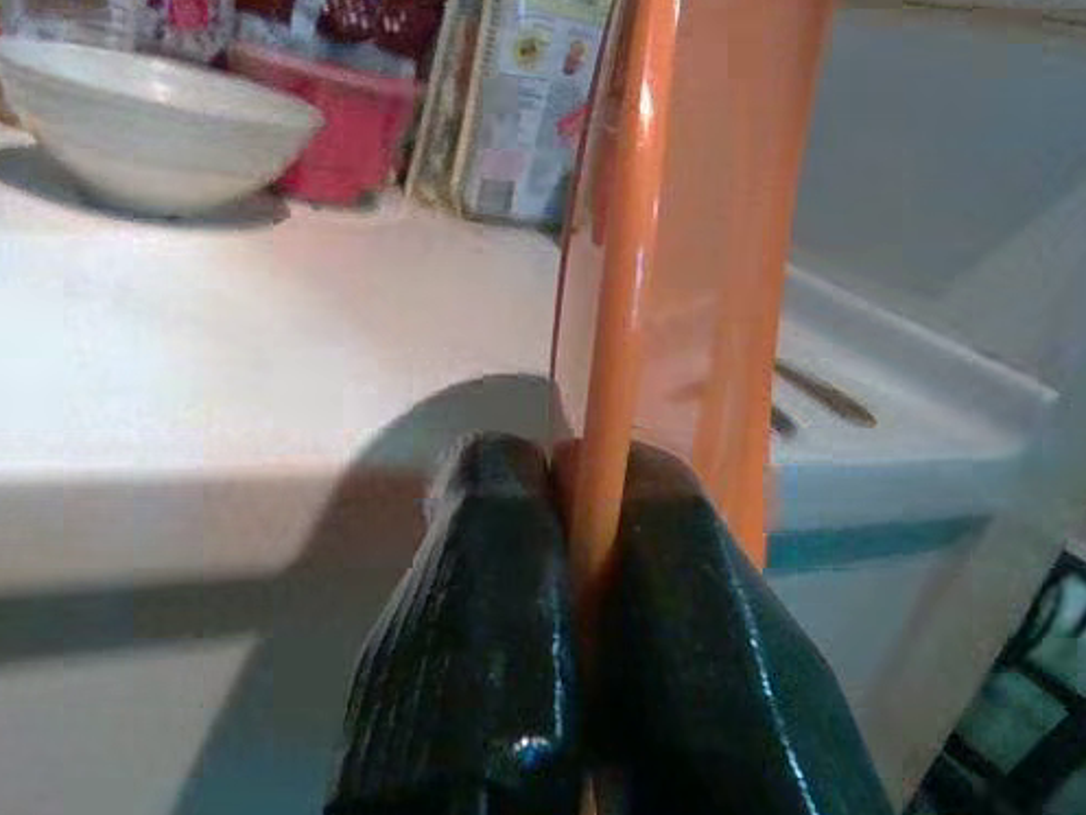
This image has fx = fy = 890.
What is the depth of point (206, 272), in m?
0.376
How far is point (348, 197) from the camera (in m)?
0.535
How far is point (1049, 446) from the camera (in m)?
0.447
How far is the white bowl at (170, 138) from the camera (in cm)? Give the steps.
Real size: about 12.1 cm
Edges: (16, 112), (291, 159)
Size in pixels = sqrt((291 - 16)^2 + (159 - 112)^2) = 279 px
Depth = focal length * real size / size in pixels = 890 * 12.1 / 279 = 38.6 cm
